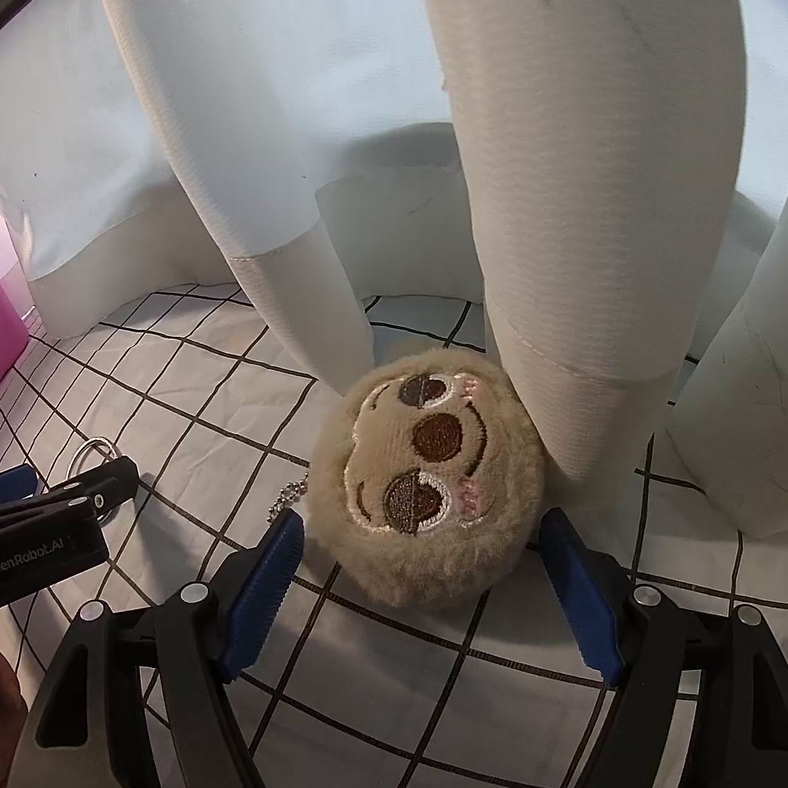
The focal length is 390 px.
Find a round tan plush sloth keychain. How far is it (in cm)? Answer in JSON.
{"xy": [430, 474], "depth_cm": 9.3}
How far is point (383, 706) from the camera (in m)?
0.09
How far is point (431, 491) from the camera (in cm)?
9.2
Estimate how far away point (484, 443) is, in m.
0.10
